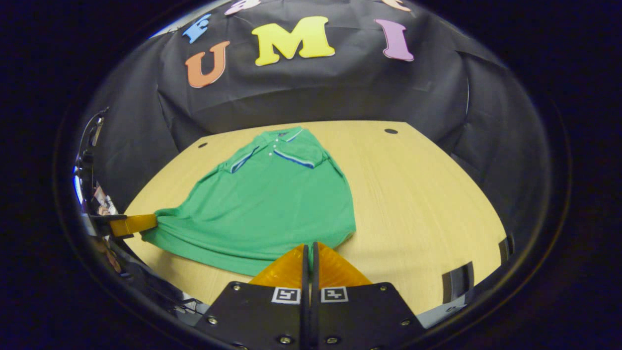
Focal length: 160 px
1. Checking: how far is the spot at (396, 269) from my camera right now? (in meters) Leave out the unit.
0.158
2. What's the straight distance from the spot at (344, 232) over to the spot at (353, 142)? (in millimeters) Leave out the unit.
342
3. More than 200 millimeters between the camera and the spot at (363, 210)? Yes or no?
Yes.
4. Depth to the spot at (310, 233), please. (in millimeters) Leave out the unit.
227
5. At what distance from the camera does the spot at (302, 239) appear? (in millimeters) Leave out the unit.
218
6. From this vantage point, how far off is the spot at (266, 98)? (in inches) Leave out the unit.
24.5
